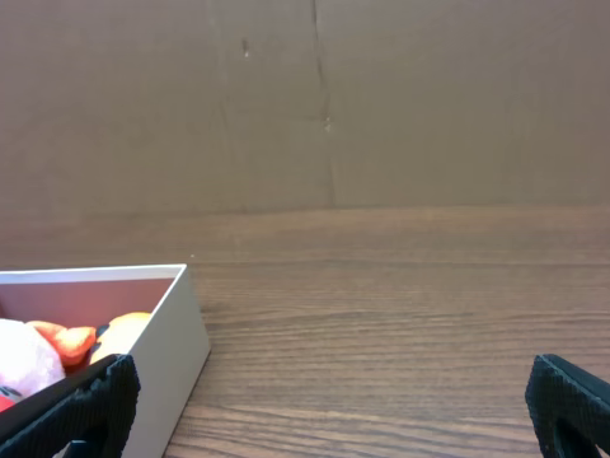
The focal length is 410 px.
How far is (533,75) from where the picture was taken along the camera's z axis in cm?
50.6

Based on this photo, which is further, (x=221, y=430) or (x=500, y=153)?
(x=500, y=153)

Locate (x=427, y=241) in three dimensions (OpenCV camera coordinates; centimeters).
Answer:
(15.6, 1.5, 51.7)

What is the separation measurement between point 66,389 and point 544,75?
1.949ft

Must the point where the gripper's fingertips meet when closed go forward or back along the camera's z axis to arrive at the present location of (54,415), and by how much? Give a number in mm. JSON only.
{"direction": "back", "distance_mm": 24}

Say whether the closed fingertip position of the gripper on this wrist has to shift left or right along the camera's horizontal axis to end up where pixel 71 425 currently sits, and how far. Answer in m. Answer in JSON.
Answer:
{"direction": "left", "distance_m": 0.047}

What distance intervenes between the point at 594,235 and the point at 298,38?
44.8 centimetres

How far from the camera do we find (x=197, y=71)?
587mm

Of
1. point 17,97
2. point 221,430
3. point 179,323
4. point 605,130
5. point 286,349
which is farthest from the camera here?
point 17,97

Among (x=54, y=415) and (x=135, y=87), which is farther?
(x=135, y=87)

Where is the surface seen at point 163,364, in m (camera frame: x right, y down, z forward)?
(-0.099, 0.095, 0.295)

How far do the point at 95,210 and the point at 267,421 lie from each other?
56.7 centimetres

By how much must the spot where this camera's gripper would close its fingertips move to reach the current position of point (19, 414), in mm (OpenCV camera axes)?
(-50, -5, -27)

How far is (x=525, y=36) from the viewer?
1.603 feet

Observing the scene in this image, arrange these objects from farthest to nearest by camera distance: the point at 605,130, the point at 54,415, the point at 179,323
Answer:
the point at 605,130 > the point at 179,323 > the point at 54,415

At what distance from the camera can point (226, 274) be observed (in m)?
0.506

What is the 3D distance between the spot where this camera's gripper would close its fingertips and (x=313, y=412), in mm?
235

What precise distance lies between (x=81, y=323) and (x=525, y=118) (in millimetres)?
570

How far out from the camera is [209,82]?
591mm

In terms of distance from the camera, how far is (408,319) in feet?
1.270

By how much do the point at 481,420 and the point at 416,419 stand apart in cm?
4.5

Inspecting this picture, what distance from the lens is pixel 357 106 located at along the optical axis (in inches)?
22.33

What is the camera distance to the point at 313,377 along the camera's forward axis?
0.339 m

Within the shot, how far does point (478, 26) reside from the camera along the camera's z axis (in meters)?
0.494

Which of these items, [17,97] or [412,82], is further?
[17,97]

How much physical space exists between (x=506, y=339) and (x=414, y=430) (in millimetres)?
125

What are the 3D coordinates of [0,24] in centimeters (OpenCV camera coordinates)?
(-43.6, -29.3, 61.0)
